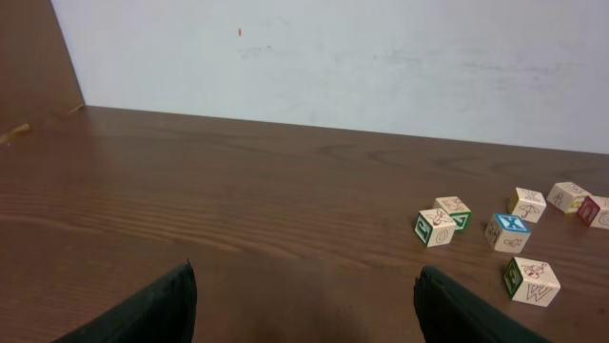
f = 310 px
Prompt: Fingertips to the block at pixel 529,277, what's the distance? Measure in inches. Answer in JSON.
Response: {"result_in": 10.8}

